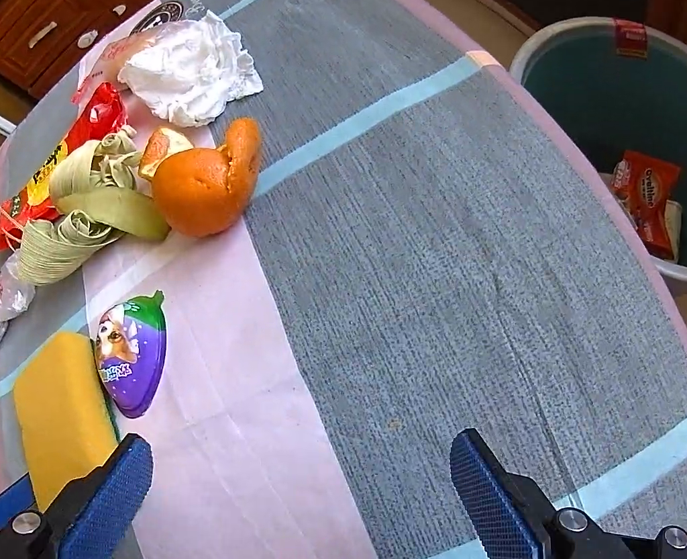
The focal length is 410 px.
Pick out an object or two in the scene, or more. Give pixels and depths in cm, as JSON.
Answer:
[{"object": "table", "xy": [443, 244], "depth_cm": 17.7}]

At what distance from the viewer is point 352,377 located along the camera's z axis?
0.560 feet

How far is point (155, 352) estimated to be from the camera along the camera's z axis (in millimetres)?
203

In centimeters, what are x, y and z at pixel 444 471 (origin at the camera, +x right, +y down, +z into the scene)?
(4.1, 7.4, 14.6)

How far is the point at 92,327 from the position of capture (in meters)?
0.235

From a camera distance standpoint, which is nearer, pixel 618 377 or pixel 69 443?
pixel 618 377

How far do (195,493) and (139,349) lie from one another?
8.2 centimetres

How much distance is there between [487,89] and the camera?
194mm

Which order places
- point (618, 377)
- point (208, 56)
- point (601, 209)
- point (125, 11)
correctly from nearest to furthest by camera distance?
1. point (618, 377)
2. point (601, 209)
3. point (208, 56)
4. point (125, 11)

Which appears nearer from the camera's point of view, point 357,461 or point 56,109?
point 357,461

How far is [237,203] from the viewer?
195 millimetres

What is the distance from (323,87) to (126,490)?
0.757 feet

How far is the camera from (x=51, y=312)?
10.15 inches

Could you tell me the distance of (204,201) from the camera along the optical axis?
0.614 feet

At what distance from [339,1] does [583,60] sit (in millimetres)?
209

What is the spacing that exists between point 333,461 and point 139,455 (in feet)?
0.289

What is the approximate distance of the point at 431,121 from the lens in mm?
199

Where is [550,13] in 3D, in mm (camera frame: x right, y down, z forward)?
(404, -515, 597)
